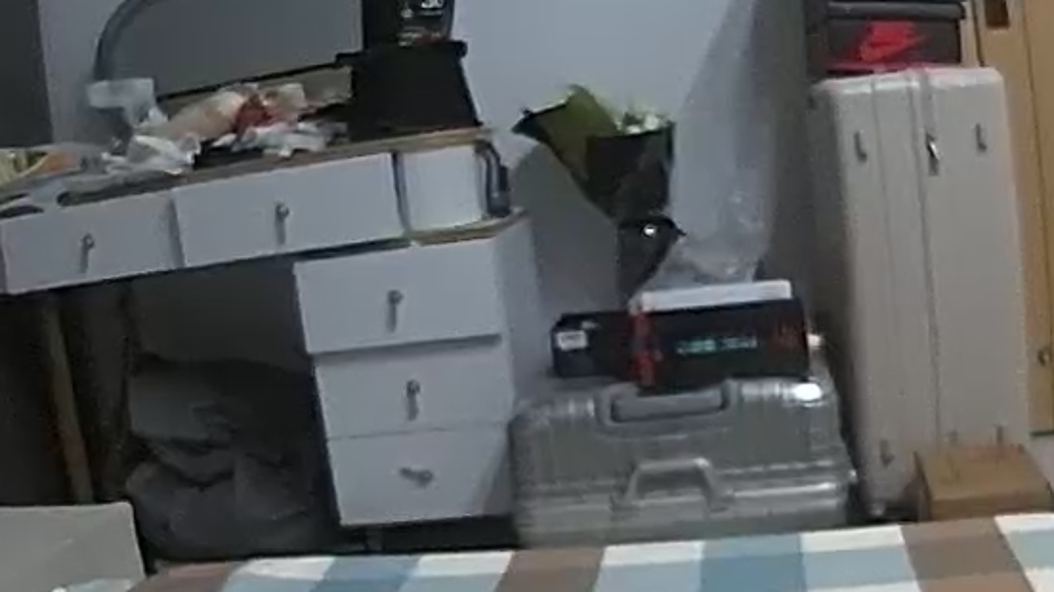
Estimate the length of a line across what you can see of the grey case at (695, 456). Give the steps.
True span ~ 46.9 cm
Opposite edges: (513, 468), (845, 448)
Apparent span = sqrt((845 - 513)**2 + (468 - 448)**2) = 333 px
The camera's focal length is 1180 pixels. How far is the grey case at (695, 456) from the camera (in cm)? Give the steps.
Depth = focal length * true span / apparent span = 1180 * 46.9 / 333 = 166.2 cm
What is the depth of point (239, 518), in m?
2.101
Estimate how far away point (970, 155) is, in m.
1.673
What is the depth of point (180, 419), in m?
2.151
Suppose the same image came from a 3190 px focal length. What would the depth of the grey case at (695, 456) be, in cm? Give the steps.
Depth = focal length * true span / apparent span = 3190 * 46.9 / 333 = 449.3 cm
